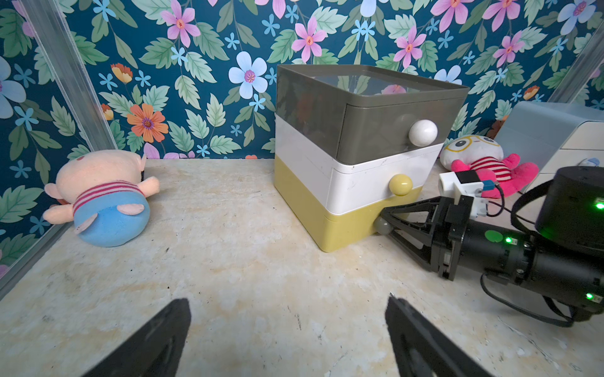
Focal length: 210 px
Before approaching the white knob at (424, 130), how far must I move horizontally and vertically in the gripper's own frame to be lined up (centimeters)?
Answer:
It's 15.0 cm to the right and 3.7 cm up.
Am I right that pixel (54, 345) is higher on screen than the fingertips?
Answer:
No.
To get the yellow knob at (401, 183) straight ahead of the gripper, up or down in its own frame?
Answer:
The gripper should go down.
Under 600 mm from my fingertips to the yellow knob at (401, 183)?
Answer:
yes
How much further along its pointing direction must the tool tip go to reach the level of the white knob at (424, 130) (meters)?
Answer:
Approx. 0.177 m.
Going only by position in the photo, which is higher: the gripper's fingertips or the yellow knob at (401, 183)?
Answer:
In the photo, the yellow knob at (401, 183) appears higher than the gripper's fingertips.
